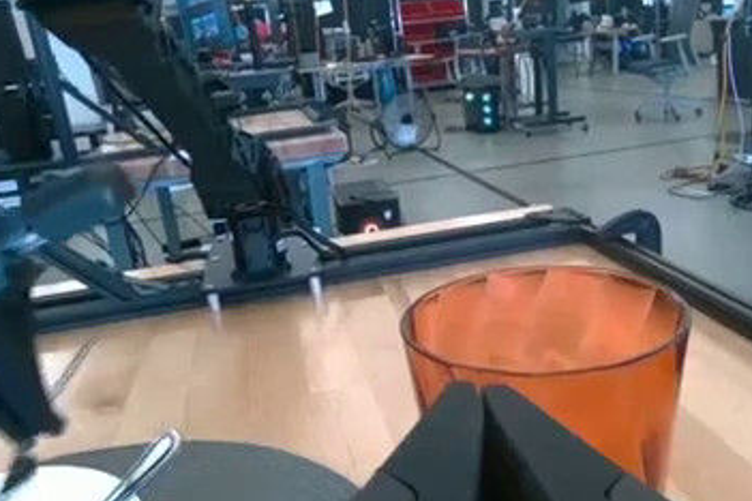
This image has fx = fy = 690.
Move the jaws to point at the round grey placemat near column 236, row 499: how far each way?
12.6 cm to the left; 21.6 cm down
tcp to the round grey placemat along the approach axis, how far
27.7 cm
